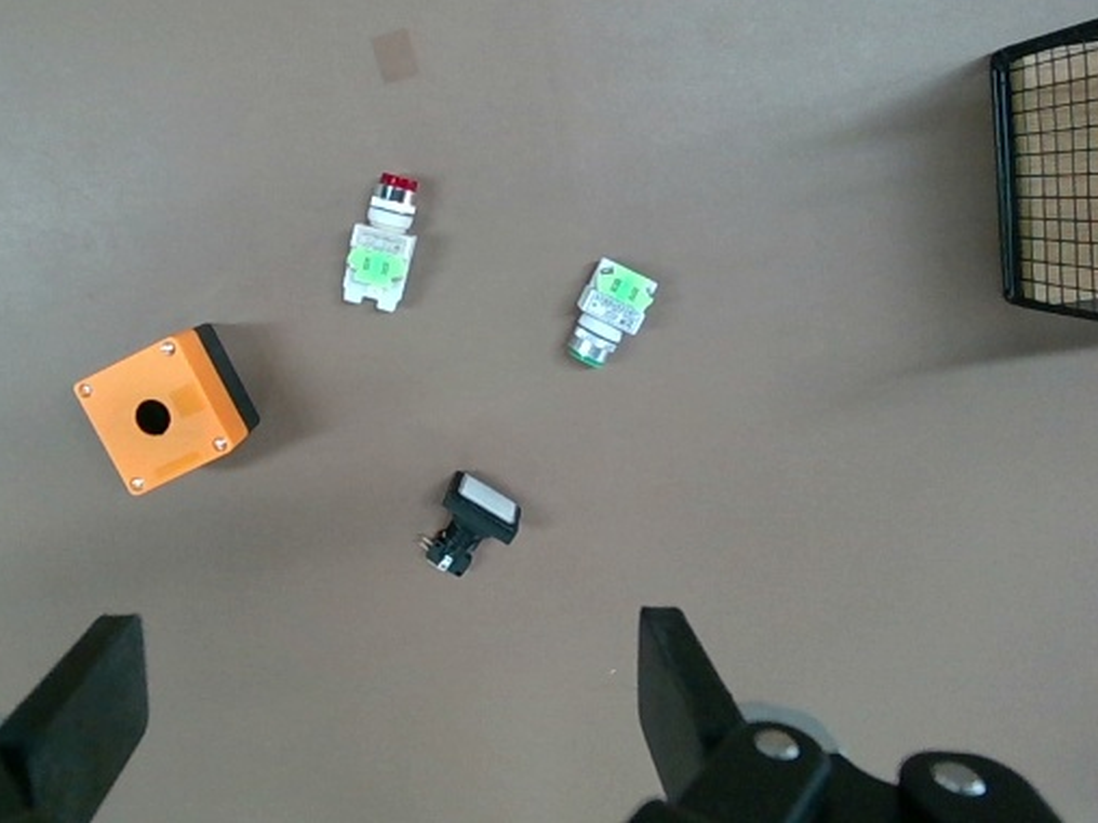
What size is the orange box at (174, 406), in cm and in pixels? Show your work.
Actual span ≈ 8.8 cm
Edges: (102, 443), (236, 376)
Span in pixels = √((236 - 102)² + (443 - 376)²) = 150 px
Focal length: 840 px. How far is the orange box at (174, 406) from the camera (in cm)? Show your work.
Depth = focal length × actual span / span in pixels = 840 × 8.8 / 150 = 49.3 cm
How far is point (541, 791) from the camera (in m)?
0.588
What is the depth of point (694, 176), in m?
0.525
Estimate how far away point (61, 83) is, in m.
0.533
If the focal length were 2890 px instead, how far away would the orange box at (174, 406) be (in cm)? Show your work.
Depth = focal length × actual span / span in pixels = 2890 × 8.8 / 150 = 169.5 cm
